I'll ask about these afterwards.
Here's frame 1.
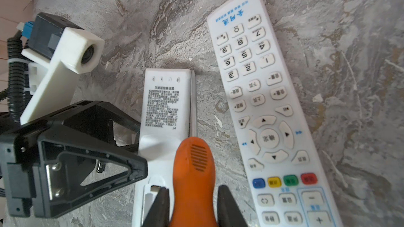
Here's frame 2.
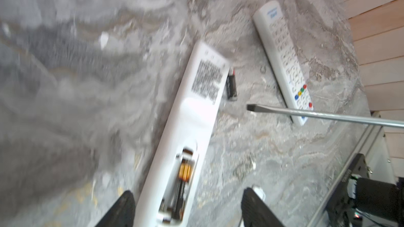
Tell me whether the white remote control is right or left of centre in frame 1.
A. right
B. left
A

